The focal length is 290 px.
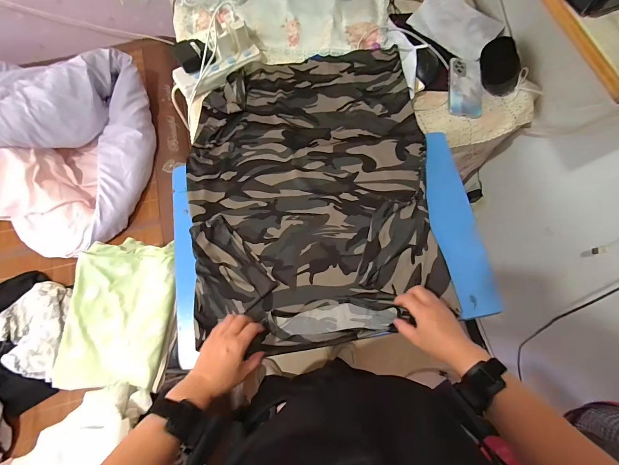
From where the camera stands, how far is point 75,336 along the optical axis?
0.654 metres

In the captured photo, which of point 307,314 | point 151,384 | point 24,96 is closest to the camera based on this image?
point 307,314

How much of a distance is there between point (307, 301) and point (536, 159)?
0.744 meters

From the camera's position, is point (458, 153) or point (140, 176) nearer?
point (458, 153)

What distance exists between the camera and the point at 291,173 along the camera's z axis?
60.9 centimetres

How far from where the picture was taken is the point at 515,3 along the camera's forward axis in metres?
0.692

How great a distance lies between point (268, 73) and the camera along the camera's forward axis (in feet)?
2.328

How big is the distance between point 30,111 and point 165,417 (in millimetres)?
935

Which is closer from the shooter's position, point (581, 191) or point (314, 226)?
point (314, 226)

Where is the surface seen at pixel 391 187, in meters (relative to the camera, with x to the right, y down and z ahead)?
(0.172, -0.094, 0.610)

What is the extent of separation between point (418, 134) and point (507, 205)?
18.22 inches

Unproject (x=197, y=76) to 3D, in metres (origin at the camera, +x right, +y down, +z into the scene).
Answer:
(-0.256, -0.356, 0.668)

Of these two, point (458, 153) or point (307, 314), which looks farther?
point (458, 153)

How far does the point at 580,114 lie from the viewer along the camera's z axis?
612 mm

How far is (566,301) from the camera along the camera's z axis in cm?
76.7

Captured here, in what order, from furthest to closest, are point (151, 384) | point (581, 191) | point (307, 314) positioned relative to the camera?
point (581, 191) → point (151, 384) → point (307, 314)

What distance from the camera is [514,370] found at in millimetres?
904

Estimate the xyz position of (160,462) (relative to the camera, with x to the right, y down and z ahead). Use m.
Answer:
(-0.160, 0.248, 0.315)

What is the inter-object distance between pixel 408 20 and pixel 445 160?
43.8 cm

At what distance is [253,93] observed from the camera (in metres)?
0.700

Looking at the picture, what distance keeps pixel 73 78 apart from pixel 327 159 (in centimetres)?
81.0

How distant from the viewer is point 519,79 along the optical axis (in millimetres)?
684

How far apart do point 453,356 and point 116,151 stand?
41.53 inches
